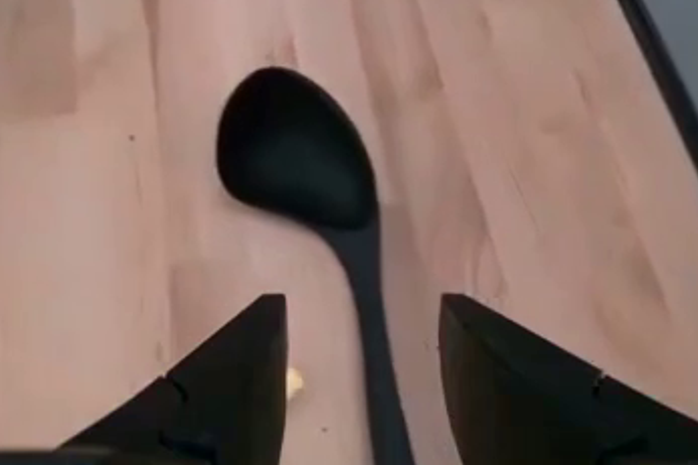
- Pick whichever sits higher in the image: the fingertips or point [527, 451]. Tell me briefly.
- In the image, the fingertips appear higher than point [527, 451].
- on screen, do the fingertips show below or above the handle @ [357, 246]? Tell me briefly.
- In the camera image, the fingertips are below the handle @ [357, 246].
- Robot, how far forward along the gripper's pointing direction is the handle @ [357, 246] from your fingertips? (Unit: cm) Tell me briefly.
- Around 23.9 cm to go.
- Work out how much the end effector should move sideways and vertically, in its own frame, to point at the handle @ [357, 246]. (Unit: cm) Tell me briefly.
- Shift 1.7 cm right and 8.4 cm down.
